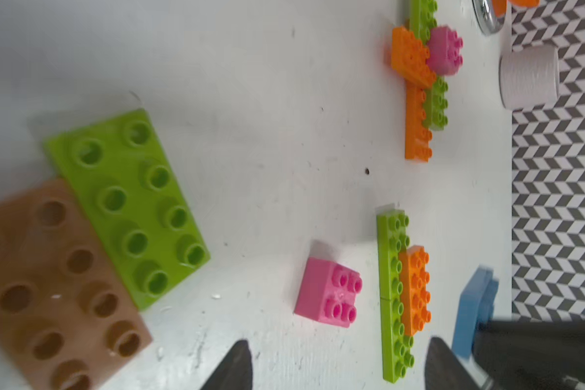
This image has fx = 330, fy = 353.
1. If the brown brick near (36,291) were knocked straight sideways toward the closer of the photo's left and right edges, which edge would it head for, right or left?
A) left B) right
A) left
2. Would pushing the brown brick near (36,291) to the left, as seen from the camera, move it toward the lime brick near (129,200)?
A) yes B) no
B) no
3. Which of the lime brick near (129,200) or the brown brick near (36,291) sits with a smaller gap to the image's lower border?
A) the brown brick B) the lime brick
A) the brown brick
